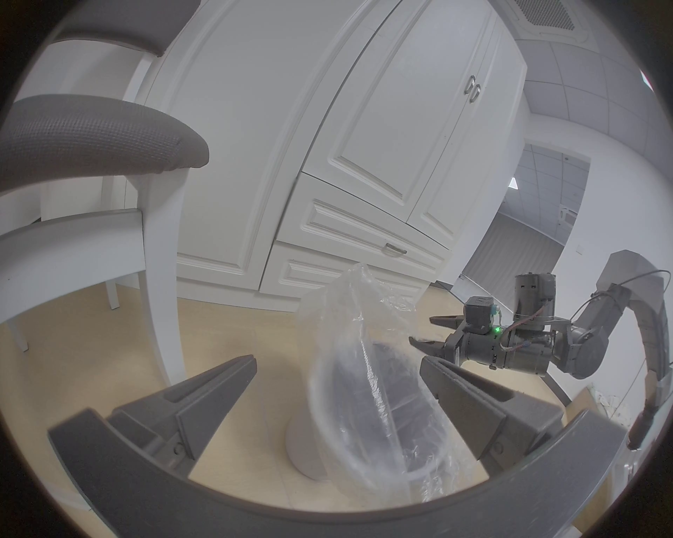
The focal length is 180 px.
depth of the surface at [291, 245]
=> It's roughly 48.9 cm from the lens.
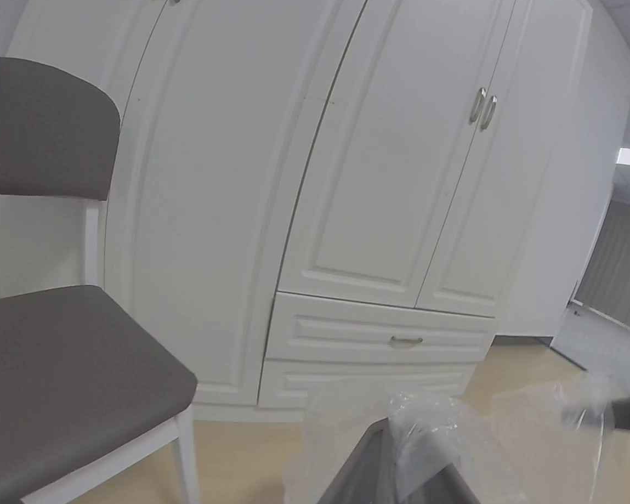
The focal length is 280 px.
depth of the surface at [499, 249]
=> It's roughly 79.0 cm from the lens.
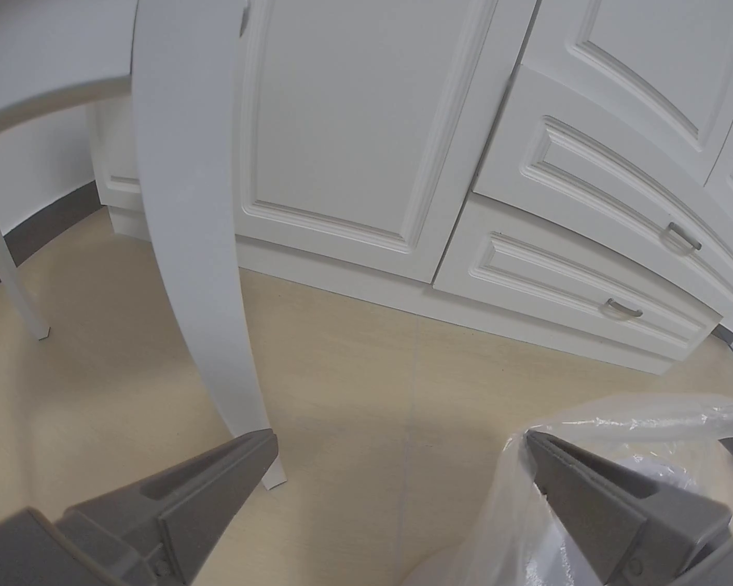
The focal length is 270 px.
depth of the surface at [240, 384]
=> It's roughly 12.4 cm from the lens.
